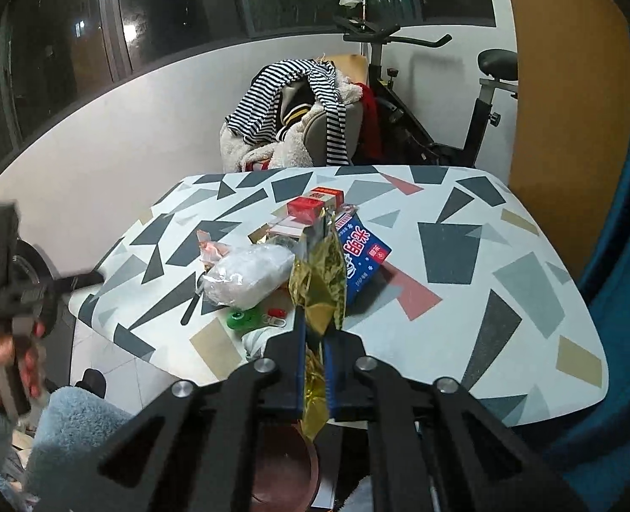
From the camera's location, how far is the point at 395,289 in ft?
1.045

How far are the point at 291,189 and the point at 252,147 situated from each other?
555mm

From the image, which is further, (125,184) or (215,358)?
(125,184)

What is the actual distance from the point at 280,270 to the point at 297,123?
67.3 centimetres

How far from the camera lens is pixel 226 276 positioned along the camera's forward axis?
0.918ft

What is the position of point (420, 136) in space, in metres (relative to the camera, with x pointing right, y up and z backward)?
(0.462, 0.516, -0.988)

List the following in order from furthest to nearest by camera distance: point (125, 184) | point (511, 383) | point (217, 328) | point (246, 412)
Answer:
point (125, 184), point (217, 328), point (511, 383), point (246, 412)

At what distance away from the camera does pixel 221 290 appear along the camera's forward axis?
28.4 centimetres

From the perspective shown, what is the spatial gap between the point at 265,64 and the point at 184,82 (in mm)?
424

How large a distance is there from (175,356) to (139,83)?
1.215 meters

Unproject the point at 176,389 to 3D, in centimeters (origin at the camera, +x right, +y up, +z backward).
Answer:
(-4.2, -4.1, -6.4)

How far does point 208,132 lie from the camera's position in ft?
3.649

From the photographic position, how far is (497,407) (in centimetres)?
17.5

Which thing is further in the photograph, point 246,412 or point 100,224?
point 100,224

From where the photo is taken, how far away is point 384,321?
0.286 meters

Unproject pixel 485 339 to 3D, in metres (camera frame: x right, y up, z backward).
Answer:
(0.190, -0.094, -0.234)

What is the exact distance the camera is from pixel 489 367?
0.687 ft

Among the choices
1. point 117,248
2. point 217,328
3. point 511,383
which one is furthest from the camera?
point 117,248

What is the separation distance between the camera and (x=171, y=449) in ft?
0.139

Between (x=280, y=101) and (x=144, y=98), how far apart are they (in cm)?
66.9

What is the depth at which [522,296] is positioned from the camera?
0.260m

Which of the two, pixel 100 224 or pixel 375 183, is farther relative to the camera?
pixel 100 224

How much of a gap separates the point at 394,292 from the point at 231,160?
97.2 centimetres
